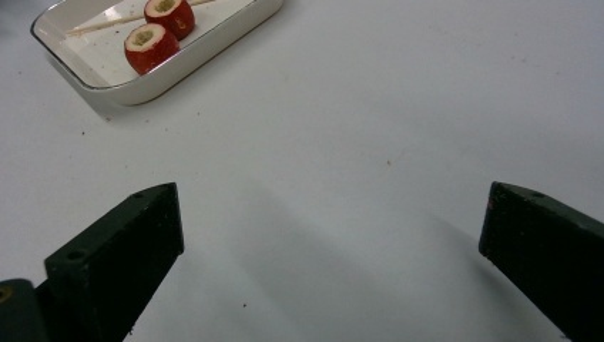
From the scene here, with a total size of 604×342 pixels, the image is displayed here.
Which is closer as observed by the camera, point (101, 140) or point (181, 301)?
point (181, 301)

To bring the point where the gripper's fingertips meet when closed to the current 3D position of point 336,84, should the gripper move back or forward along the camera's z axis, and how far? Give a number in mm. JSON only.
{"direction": "forward", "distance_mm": 48}

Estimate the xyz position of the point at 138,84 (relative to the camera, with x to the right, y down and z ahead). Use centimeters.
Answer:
(-8.6, -4.5, 16.3)

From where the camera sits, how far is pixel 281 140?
14.5cm

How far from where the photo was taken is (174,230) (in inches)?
3.37

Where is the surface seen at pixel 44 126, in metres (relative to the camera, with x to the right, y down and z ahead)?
(-0.153, -0.026, 0.183)

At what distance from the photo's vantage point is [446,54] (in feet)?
0.524

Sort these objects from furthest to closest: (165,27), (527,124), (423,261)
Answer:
(165,27) → (527,124) → (423,261)

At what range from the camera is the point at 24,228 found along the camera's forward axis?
0.462 feet

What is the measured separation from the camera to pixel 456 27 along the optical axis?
170 millimetres

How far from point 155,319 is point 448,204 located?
113mm

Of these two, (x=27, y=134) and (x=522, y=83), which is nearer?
(x=522, y=83)

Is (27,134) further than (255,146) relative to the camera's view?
Yes

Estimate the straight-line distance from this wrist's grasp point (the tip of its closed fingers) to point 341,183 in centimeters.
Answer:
1.6

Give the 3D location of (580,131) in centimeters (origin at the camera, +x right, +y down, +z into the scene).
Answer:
(11.1, -1.5, 12.2)

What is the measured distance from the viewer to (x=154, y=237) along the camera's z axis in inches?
2.97

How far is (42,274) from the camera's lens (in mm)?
115

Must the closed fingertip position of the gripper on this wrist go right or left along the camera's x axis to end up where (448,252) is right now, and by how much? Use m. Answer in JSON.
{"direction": "right", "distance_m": 0.041}

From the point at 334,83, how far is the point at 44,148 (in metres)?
0.164

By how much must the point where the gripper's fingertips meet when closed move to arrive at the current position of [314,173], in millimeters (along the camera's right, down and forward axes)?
(-3, -5, 20)

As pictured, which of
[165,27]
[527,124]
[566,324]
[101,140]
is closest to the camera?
[566,324]

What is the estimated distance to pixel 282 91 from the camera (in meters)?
0.164

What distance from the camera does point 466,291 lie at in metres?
0.097

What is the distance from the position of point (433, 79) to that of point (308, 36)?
81 millimetres

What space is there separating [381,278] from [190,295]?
2.66 inches

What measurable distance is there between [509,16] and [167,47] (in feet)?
0.625

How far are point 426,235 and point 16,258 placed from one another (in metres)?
0.169
